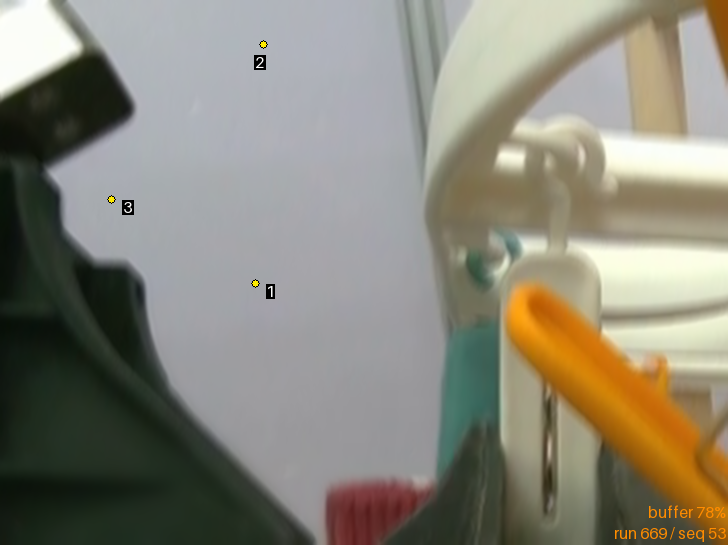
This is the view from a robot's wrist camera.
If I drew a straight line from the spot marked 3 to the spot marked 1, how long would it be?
5 inches
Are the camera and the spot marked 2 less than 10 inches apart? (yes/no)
no
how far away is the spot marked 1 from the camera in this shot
30 inches
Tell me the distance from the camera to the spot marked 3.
28 inches
